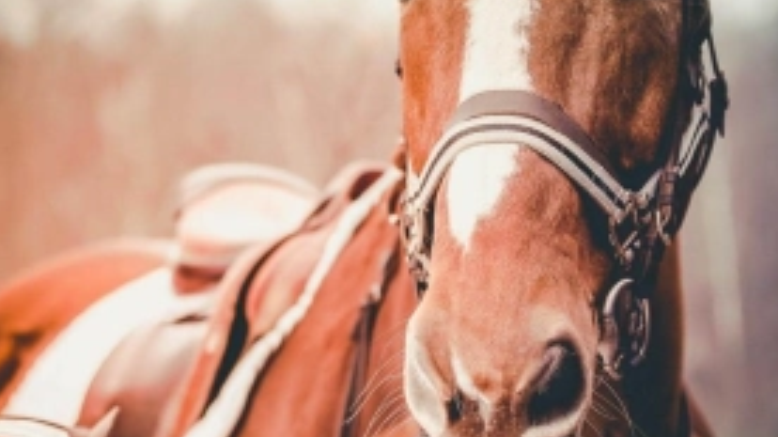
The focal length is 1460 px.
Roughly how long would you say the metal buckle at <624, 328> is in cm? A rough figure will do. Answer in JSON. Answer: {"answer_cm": 7}
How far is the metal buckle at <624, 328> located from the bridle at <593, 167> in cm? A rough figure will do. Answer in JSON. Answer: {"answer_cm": 13}
